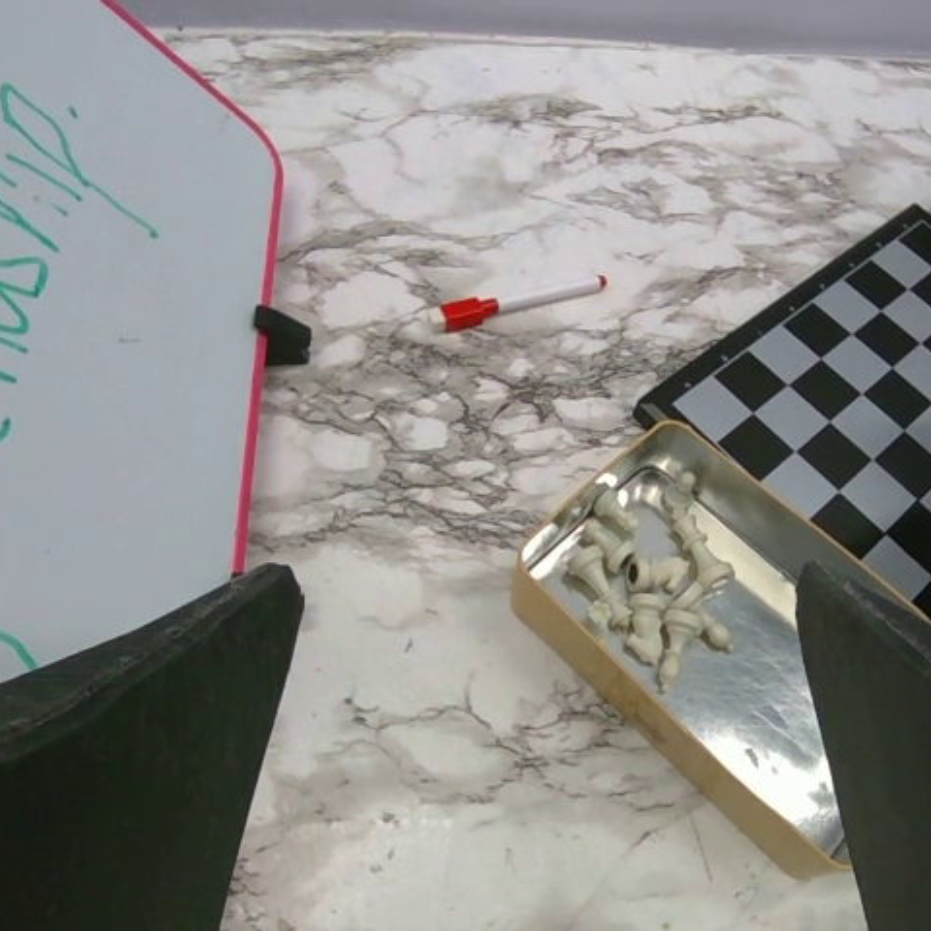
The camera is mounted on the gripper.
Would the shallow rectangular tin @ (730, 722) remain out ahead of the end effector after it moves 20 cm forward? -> no
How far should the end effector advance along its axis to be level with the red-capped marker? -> Roughly 29.6 cm ahead of the tips.
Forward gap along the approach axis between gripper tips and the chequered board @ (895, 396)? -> Roughly 26.7 cm ahead of the tips.
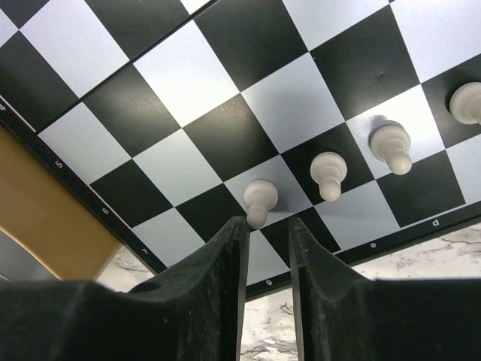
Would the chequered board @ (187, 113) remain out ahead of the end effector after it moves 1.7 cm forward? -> yes
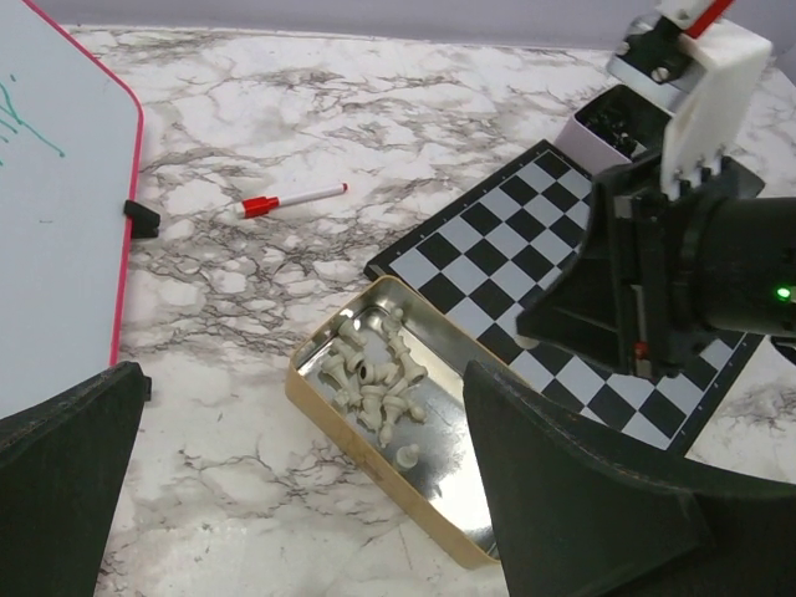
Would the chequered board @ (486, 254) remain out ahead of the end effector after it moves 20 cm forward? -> yes
